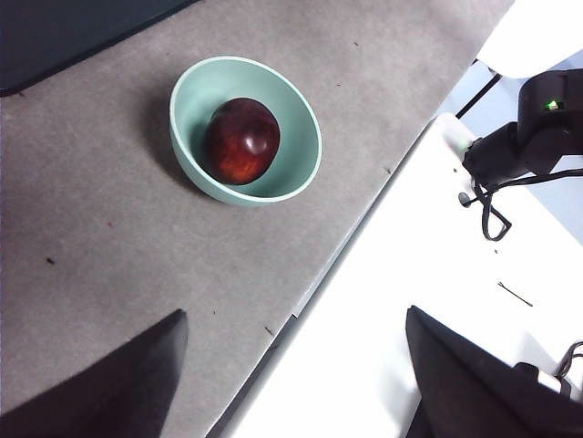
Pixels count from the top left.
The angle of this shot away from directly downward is 34 degrees.
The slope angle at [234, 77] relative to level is 75 degrees.
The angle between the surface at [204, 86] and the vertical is 18 degrees.
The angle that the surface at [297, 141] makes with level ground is 65 degrees.
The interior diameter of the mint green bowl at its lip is 11.2 cm.
